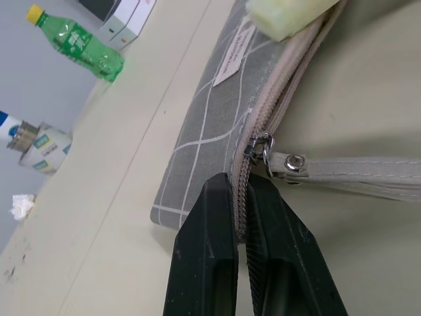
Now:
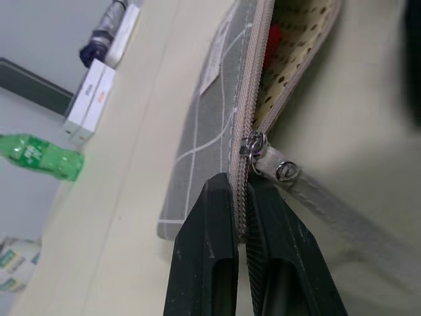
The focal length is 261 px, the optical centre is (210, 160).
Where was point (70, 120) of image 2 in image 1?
[115, 15]
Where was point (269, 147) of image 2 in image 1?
moved
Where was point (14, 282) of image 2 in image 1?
[46, 164]
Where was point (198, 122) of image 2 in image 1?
moved
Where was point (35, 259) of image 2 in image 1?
[66, 149]
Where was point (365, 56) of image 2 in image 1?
out of view
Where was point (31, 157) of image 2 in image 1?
[75, 45]
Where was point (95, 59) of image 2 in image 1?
out of view
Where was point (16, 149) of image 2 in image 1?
[60, 34]
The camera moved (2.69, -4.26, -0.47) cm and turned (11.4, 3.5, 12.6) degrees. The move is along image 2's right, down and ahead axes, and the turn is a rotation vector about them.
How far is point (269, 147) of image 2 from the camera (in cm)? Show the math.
Same point in image 1: it moved, so can't triangulate
Depth by eye ≈ 8.5 cm
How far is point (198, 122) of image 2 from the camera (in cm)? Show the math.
Same point in image 1: it moved, so can't triangulate
Depth by eye ≈ 15.5 cm
